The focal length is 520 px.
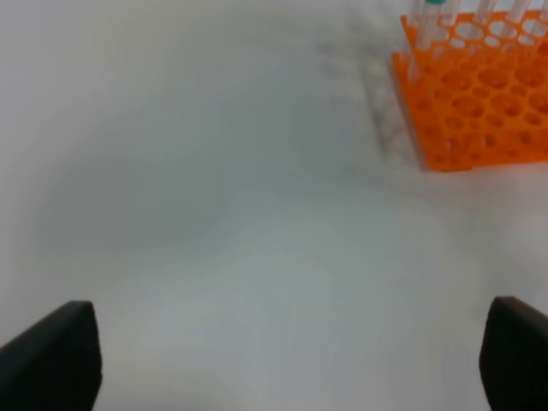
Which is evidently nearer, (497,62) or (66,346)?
(66,346)

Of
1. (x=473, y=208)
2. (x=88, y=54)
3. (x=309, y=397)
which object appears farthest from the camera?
(x=88, y=54)

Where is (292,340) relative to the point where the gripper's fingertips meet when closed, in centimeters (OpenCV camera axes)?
(0.7, 7.1, 27.5)

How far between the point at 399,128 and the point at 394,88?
62 millimetres

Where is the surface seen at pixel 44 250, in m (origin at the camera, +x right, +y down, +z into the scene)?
(-0.197, 0.035, 0.439)

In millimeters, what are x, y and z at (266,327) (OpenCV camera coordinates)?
(-9, 93, 404)

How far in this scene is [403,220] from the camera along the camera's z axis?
0.470 meters

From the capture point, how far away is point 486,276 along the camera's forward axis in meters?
0.437

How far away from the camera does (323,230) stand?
0.461m

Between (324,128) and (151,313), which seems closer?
(151,313)

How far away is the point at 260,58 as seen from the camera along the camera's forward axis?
1.993 feet

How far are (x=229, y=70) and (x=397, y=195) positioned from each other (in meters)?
0.245

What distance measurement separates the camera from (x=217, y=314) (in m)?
0.409

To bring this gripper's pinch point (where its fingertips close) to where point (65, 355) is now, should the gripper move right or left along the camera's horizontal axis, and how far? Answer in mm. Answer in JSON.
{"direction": "left", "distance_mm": 44}

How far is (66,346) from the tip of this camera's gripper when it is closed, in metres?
0.050

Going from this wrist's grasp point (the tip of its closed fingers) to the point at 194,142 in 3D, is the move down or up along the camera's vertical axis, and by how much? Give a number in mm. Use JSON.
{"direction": "up", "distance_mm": 96}

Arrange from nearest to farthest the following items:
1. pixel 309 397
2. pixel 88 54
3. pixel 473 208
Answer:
pixel 309 397
pixel 473 208
pixel 88 54

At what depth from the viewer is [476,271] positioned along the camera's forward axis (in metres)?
0.440

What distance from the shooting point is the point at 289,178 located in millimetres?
497

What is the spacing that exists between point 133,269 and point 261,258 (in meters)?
0.107

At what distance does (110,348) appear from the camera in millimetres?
107

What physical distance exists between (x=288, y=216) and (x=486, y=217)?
18.0cm

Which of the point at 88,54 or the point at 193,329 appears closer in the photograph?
the point at 193,329

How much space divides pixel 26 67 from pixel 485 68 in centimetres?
49.0

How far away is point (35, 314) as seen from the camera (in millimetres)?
404

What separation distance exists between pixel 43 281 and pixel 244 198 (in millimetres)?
181

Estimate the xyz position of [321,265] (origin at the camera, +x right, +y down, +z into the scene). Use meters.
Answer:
(0.036, 0.049, 0.439)
